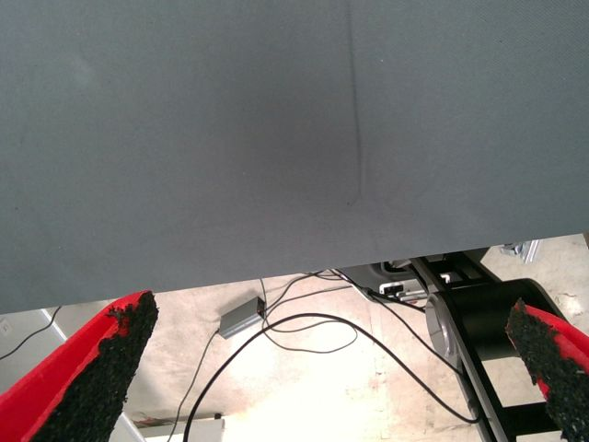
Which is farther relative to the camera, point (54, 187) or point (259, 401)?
point (259, 401)

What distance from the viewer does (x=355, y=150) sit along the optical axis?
26.5cm

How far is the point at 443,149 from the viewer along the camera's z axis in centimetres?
26.8

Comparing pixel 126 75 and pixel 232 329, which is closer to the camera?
pixel 126 75

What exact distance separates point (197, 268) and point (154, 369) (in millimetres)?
1722

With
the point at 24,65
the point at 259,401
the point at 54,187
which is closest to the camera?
the point at 24,65

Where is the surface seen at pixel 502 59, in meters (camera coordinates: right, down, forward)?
(0.134, -0.110, 0.236)

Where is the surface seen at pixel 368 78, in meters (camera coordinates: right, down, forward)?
(0.045, -0.098, 0.238)

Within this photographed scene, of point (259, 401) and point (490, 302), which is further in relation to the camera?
point (259, 401)

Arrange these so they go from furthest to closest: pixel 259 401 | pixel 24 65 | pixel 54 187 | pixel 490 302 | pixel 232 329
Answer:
1. pixel 259 401
2. pixel 232 329
3. pixel 490 302
4. pixel 54 187
5. pixel 24 65

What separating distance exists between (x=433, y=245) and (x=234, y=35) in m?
0.227

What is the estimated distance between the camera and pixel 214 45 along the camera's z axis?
223 mm

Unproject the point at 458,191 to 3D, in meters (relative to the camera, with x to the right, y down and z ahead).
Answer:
(0.127, -0.027, 0.288)

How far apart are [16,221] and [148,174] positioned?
119mm

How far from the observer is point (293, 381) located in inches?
74.20

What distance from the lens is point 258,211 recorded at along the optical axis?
0.288m

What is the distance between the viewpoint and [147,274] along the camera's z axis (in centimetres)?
31.6

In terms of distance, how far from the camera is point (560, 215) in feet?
0.995

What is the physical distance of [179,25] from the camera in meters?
0.216

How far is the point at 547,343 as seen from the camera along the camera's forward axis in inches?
3.19

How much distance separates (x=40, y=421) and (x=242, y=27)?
8.70 inches

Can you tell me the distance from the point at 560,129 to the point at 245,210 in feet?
0.803

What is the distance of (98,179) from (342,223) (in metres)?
0.192
